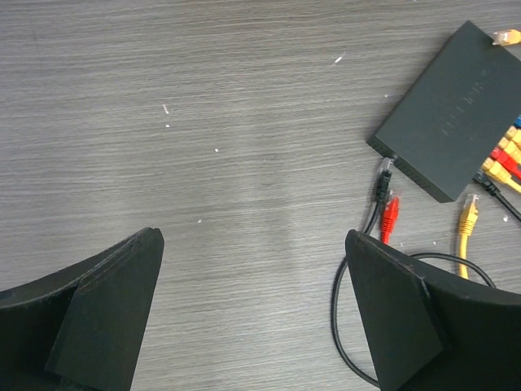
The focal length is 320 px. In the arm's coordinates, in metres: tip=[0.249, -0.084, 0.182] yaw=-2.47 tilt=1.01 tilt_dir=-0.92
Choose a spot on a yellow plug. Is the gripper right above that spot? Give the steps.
Yellow plug: at (469, 215)
Going straight down, the gripper lands at: (247, 237)
Error right in the image ≈ 0.217 m
Error up in the image ≈ 0.021 m
Image right, in the arm's axes = (cos(yaw), sin(yaw)) = (cos(-2.47), sin(-2.47)) = (-0.783, -0.622)
Image up, in the arm's axes = (-sin(yaw), cos(yaw)) = (0.622, -0.783)
Move = error right × image right + error up × image up = 0.217 × (-0.783, -0.622) + 0.021 × (0.622, -0.783) = (-0.157, -0.151) m
Goal = tip + move = (0.249, -0.084) + (-0.157, -0.151) = (0.092, -0.235) m
Length of the move = √((-0.157)² + (-0.151)²) = 0.218 m
Lined up (within 0.02 m)? 0.218 ≥ 0.02, so no
